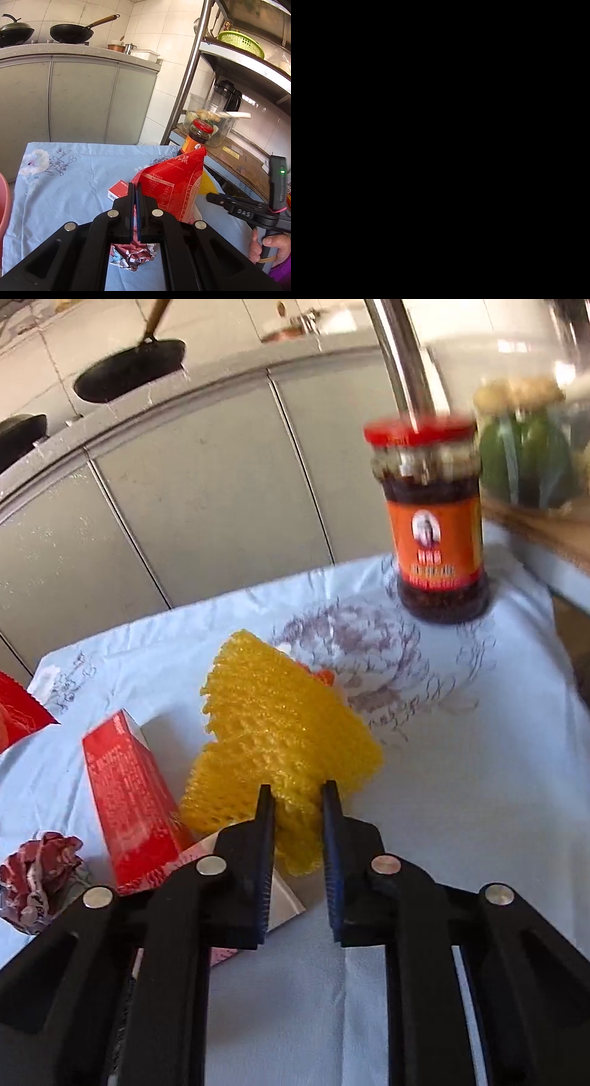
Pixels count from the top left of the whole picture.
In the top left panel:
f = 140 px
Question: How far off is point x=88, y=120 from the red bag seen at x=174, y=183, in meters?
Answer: roughly 0.759 meters

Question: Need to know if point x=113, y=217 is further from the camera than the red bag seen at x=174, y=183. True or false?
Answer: False

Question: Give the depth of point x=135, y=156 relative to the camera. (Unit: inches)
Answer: 14.5 inches or so.

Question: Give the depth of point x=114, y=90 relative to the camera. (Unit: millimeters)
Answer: I'd estimate 791 millimeters.

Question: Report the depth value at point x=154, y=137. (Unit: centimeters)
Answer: I'd say 114.4 centimeters.

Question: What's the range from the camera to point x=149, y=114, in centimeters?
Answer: Maybe 112.4 centimeters.

